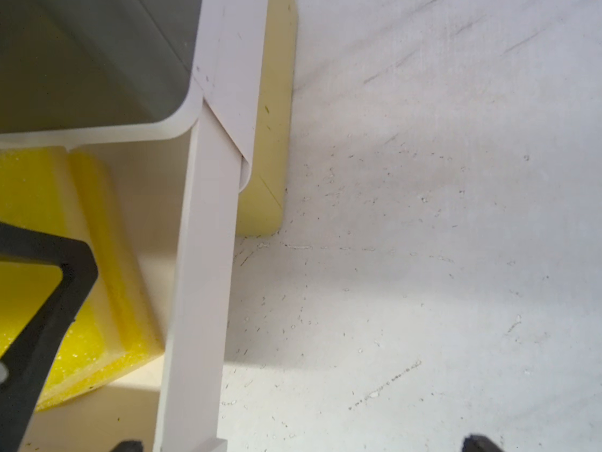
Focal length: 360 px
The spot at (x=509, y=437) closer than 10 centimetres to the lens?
no
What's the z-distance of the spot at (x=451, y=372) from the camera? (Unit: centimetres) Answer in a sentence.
The estimated depth of the spot at (x=451, y=372) from the camera is 22.5 centimetres.
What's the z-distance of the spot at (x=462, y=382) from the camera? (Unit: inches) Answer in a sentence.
In this image, the depth of the spot at (x=462, y=382) is roughly 8.8 inches.
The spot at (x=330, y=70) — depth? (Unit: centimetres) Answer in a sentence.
Measured from the camera, the spot at (x=330, y=70) is 31.0 centimetres away.
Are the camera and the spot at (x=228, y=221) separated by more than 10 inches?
no
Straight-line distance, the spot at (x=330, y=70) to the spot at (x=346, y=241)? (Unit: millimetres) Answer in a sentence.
Measured point to point, the spot at (x=330, y=70) and the spot at (x=346, y=241) are 138 millimetres apart.
